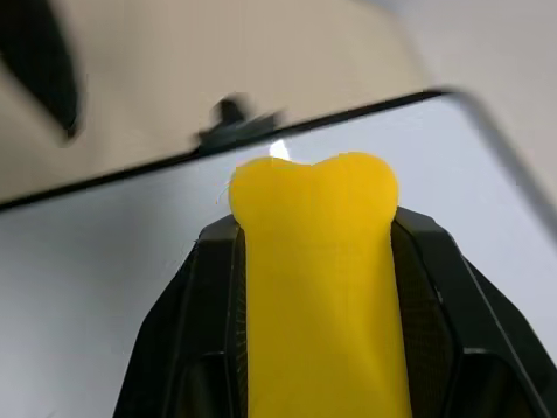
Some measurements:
> Which object, point <192, 333> or the yellow eraser @ <314, 292>, has more distance to the camera?
The yellow eraser @ <314, 292>.
> From this vantage point, how far off is point <481, 318>?
6.6 cm.
> Which object lies further away from the lens, point <359, 188> or point <74, 91>?
Point <74, 91>.
> What is the depth value of point <161, 369>?
6.1 cm.
> Give me the range from the camera to point <209, 266>.
7.7 cm.
> Can you tell how far point <253, 224> is from the camera?
9.1 cm.
